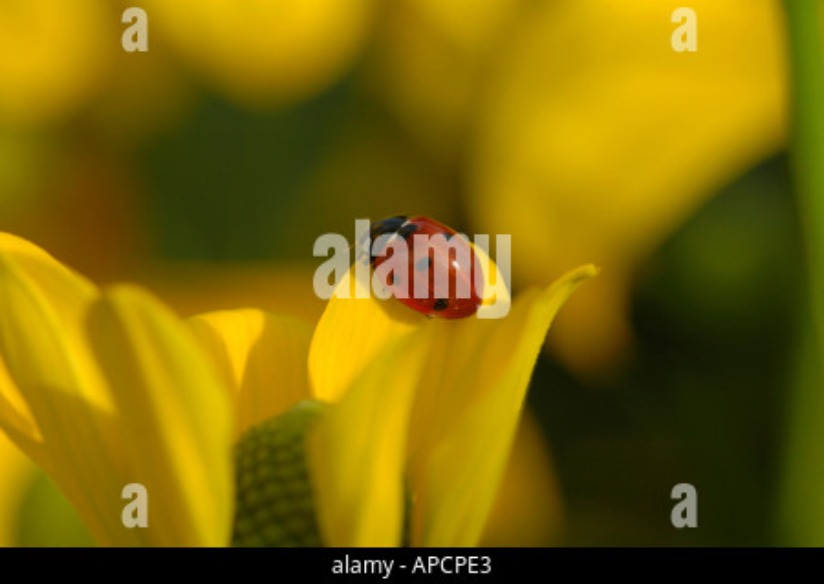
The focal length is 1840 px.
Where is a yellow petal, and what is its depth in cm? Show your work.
Position in the image: (473, 412)
Endpoints: (422, 544), (575, 270)
Span in the image = √((575 - 422)² + (544 - 270)²) = 314 px
Real span ≈ 1.5 cm
Depth = focal length × real span / span in the image = 1840 × 1.5 / 314 = 8.8 cm
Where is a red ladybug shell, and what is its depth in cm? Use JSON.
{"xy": [431, 268], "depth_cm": 11.8}
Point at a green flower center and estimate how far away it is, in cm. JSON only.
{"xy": [277, 482], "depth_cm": 9.4}
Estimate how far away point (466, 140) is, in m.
0.13
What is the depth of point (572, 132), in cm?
12.9
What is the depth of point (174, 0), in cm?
14.0
